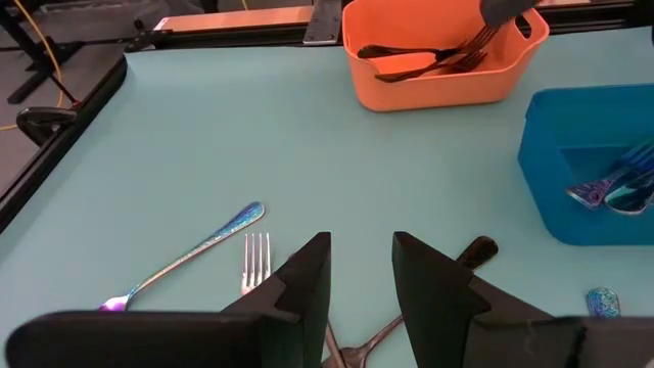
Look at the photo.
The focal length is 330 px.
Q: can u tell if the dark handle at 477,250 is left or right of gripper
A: right
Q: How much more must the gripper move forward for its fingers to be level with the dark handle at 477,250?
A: Roughly 13.8 cm ahead of the tips.
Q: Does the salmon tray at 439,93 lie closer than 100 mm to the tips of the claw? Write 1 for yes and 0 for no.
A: 0
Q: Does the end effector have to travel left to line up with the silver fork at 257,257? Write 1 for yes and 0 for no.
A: 1
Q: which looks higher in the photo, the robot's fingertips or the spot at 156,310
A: The robot's fingertips are higher in the photo.
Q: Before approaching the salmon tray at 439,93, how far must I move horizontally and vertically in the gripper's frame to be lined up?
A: The in-plane displacement from the gripper axis to the salmon tray at 439,93 amounts to 10.7 cm right and 2.9 cm up.
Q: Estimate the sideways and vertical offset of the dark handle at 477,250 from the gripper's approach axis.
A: Move the gripper 11.0 cm right and 8.5 cm down.
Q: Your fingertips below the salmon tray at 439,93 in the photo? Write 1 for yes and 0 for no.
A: 1.
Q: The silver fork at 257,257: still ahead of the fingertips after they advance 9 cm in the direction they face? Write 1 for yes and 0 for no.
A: 1
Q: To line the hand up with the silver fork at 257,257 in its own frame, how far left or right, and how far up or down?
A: Aligning the claw with the silver fork at 257,257 in gripper coordinates takes 7.4 cm left and 10.1 cm down.
